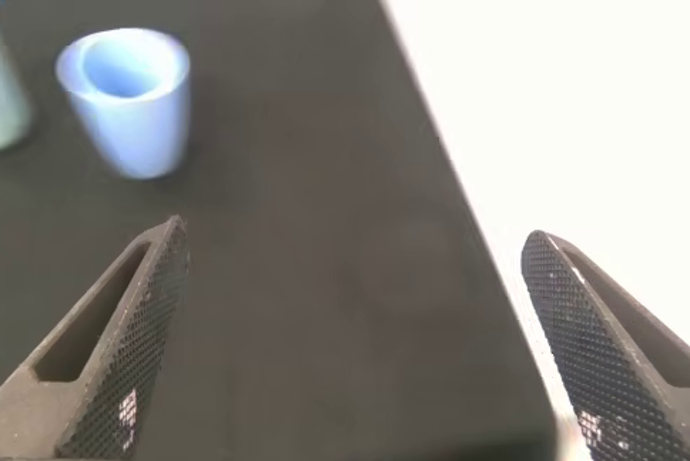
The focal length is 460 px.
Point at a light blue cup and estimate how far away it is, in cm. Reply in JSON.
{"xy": [123, 64], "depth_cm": 37.0}
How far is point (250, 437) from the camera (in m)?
0.325
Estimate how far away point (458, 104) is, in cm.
50.6
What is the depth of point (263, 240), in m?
0.401
